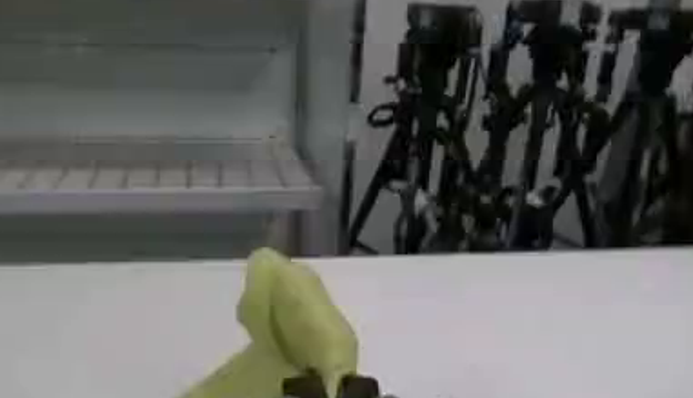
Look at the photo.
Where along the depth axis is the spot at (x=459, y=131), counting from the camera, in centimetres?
Approximately 116.0 centimetres.
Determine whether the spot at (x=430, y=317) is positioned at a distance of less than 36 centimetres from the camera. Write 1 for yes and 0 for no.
0
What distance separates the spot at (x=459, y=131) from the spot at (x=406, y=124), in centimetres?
approx 18.1 centimetres
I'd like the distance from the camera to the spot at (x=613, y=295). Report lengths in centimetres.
Its depth is about 62.5 centimetres.
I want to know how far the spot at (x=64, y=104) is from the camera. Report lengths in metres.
Roughly 1.281 metres from the viewpoint.
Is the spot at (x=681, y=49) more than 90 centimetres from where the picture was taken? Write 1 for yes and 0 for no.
1
